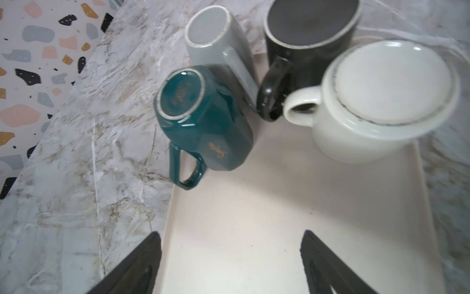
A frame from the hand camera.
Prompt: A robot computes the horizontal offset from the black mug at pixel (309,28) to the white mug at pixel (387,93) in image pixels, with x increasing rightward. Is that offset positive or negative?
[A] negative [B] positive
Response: B

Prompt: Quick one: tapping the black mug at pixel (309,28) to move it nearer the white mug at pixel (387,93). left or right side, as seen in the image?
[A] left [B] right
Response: A

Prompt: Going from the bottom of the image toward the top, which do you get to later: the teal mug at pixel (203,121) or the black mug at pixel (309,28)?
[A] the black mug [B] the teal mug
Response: A

